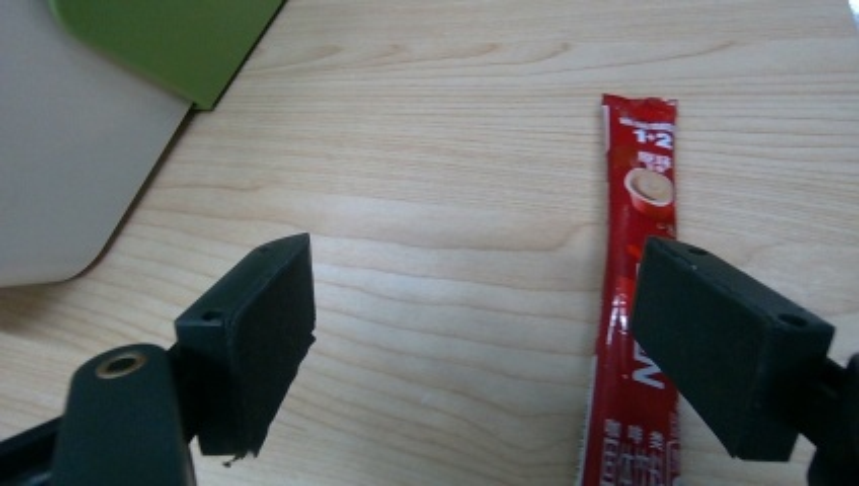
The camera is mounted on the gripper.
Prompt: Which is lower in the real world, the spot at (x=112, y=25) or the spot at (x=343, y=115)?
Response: the spot at (x=343, y=115)

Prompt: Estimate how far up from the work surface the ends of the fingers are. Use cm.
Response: 3 cm

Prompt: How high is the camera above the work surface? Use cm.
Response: 13 cm

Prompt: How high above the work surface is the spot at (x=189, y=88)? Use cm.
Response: 2 cm

